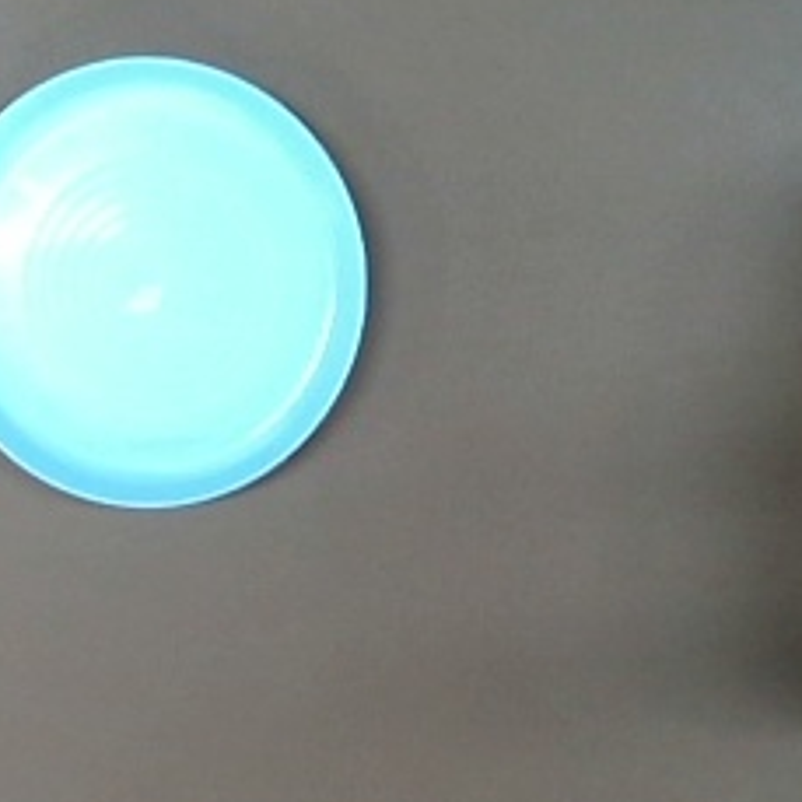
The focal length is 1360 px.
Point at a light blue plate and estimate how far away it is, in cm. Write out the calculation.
Location: (141, 243)
Edges: (148, 61), (148, 506)
Size in the image = 506 - 61 = 445 px
Real size ≈ 18.4 cm
Distance = focal length × real size / size in the image = 1360 × 18.4 / 445 = 56.2 cm
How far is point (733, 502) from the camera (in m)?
0.59
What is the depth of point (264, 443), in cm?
58.6
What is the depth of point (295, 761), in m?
0.63
